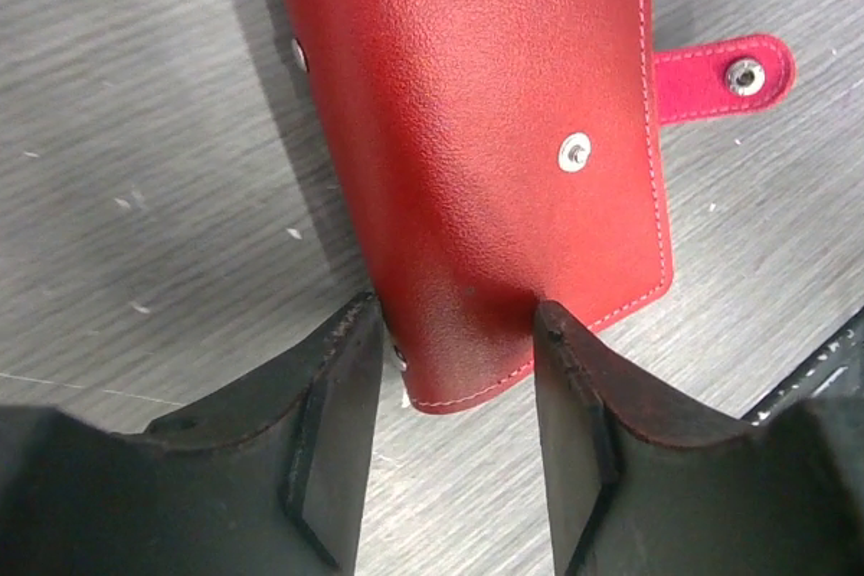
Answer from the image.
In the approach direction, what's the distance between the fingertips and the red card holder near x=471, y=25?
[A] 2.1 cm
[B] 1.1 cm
A
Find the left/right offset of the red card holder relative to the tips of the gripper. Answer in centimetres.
0.4 cm to the right
